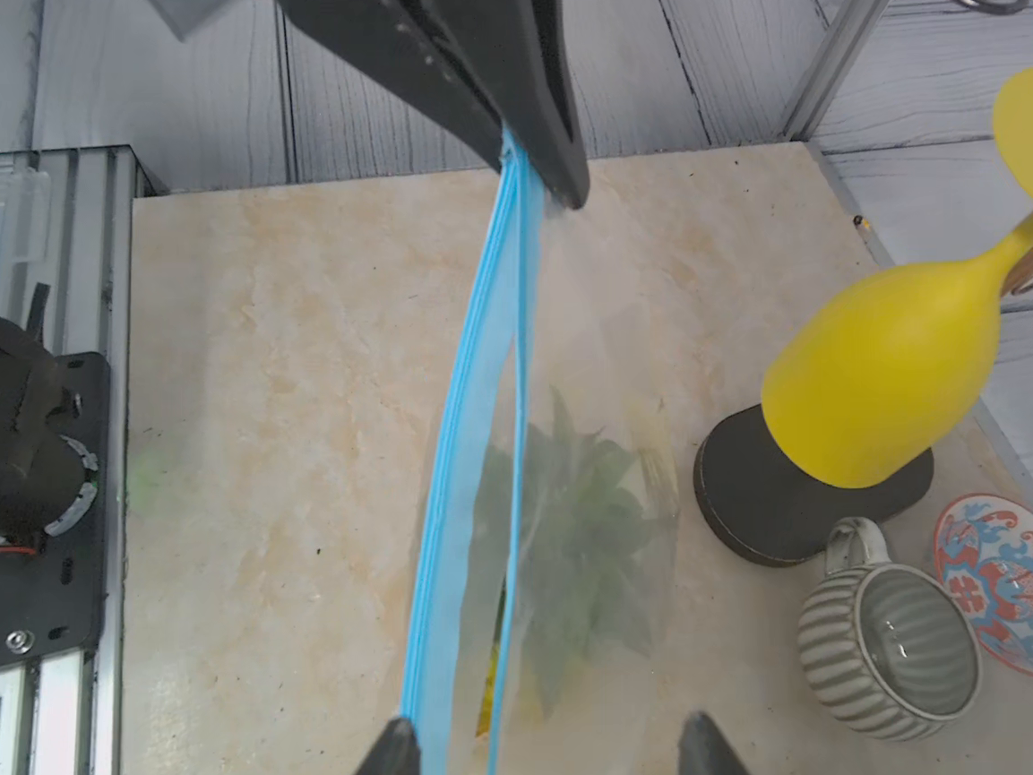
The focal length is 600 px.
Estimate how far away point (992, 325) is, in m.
0.24
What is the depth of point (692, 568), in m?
0.44
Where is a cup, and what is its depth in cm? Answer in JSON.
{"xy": [882, 630], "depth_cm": 37.8}
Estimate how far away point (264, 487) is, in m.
0.42
